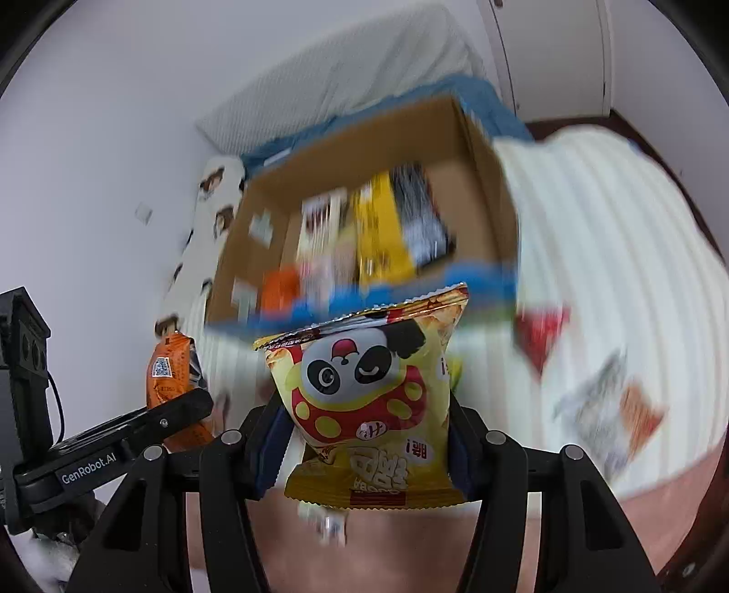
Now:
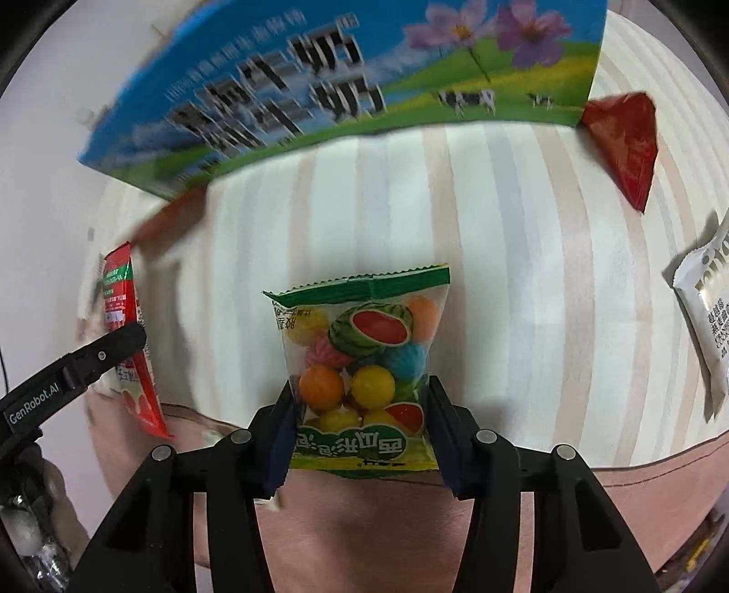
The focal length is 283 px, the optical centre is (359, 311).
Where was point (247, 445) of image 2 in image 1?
on the gripper
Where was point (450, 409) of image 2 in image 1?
on the gripper
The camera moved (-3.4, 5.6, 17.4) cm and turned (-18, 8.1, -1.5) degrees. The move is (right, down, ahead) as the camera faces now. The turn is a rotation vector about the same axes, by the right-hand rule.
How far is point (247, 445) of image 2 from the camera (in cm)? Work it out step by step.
In image 1: it moves with the camera, so can't triangulate
Estimated depth ≈ 7.0 cm
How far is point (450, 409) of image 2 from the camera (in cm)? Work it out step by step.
In image 1: it moves with the camera, so can't triangulate
Estimated depth ≈ 8.6 cm
